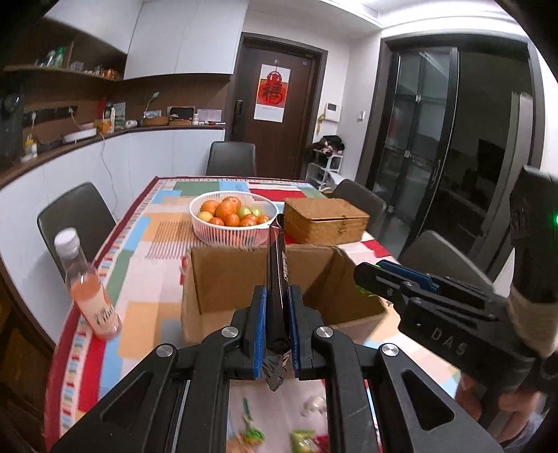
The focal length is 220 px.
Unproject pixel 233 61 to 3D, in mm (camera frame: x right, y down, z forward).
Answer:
(-365, -1499, 1351)

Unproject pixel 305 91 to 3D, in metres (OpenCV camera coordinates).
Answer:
(0.333, -1.691, 2.058)

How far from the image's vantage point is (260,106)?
6.705 feet

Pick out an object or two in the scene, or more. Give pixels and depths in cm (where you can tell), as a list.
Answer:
- dark brown chocolate bar (276, 279): 13.1 cm
- wicker box (324, 223): 57.9 cm
- pink drink bottle (87, 289)
- open cardboard box (230, 279): 32.1 cm

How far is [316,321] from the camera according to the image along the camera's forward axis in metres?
0.093

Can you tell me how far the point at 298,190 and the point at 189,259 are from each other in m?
0.895

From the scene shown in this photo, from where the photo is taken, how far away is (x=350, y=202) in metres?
0.950

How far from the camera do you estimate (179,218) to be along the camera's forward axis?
654mm

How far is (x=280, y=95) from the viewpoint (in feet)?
6.653

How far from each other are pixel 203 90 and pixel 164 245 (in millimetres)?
1878

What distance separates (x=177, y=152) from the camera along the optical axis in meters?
1.661

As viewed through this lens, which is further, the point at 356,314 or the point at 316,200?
the point at 316,200

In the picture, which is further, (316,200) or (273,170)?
(273,170)

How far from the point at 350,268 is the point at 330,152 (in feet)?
6.662

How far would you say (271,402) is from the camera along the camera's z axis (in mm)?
239

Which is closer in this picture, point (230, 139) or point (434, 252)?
point (434, 252)

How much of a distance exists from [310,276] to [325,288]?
0.041m

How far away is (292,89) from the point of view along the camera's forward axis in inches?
79.38
